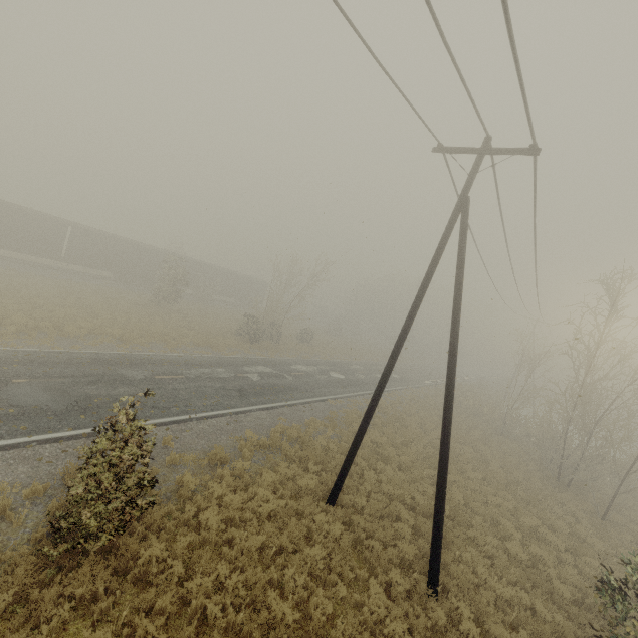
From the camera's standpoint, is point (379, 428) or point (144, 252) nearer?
point (379, 428)

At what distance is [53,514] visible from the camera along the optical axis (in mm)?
7273

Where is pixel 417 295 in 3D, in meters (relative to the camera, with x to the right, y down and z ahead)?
(2.97, -0.68, 9.68)

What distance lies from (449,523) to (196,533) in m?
8.84

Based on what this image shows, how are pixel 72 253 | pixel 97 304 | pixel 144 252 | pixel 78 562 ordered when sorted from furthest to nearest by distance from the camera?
pixel 144 252
pixel 72 253
pixel 97 304
pixel 78 562

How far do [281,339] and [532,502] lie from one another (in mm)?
25711

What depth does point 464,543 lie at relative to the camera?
10749 millimetres

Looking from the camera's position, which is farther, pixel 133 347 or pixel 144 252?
pixel 144 252

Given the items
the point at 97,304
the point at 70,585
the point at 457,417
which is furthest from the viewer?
the point at 457,417

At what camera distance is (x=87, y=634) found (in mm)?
5083

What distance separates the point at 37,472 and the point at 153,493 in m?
2.90

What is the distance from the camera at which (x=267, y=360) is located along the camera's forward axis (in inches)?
1005

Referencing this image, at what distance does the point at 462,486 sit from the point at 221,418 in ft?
37.9

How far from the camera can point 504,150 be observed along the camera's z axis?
8620 millimetres

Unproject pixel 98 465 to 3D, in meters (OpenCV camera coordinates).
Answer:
(-4.00, 2.67, 5.84)

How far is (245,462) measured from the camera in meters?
10.6

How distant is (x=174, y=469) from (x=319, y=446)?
19.7 ft

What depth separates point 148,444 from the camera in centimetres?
694

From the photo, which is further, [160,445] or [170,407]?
[170,407]

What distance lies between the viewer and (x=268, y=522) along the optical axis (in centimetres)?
938

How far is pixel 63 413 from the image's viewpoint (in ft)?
34.7
